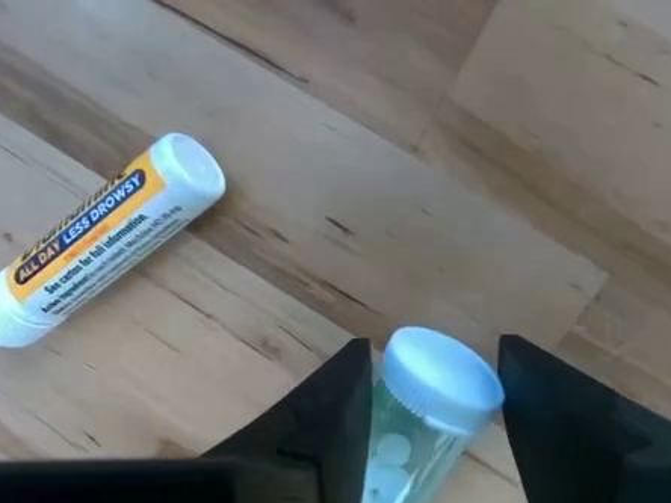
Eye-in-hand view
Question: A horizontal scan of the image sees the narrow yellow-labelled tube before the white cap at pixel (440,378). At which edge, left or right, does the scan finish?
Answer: Right.

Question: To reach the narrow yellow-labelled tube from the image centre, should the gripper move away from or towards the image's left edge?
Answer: Towards.

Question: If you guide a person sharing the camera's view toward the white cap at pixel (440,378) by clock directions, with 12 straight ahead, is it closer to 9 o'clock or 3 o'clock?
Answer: 3 o'clock.

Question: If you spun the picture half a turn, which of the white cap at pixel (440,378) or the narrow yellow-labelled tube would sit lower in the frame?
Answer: The narrow yellow-labelled tube.

